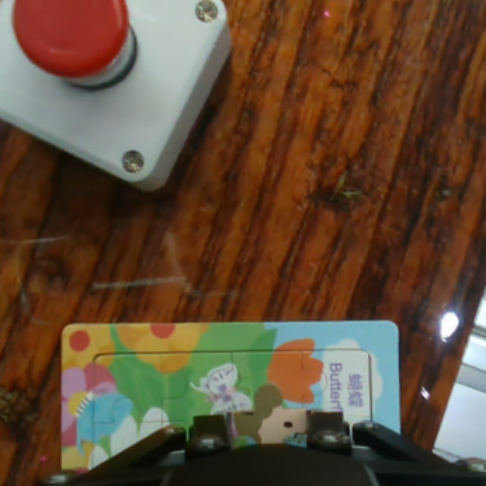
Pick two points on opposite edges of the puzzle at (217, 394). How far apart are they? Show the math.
Real size ≈ 14.8 cm
Endpoints: (61, 397), (397, 392)
Apparent size = √((397 - 61)² + (397 - 392)²) = 336 px
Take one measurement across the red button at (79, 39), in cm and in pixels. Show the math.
Real size ≈ 3.1 cm
Endpoints: (18, 39), (125, 39)
Apparent size = 125 - 18 = 107 px
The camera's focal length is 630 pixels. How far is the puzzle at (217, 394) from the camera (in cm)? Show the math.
Distance = focal length · real size / apparent size = 630 · 14.8 / 336 = 27.8 cm
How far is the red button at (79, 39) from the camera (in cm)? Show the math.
Distance = focal length · real size / apparent size = 630 · 3.1 / 107 = 18.3 cm
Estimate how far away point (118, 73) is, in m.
0.211
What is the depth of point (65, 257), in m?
0.283
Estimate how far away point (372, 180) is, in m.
0.289
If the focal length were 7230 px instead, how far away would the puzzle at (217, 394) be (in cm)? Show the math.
Distance = focal length · real size / apparent size = 7230 · 14.8 / 336 = 318.5 cm
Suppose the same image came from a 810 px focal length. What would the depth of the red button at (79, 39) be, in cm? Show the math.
Distance = focal length · real size / apparent size = 810 · 3.1 / 107 = 23.5 cm
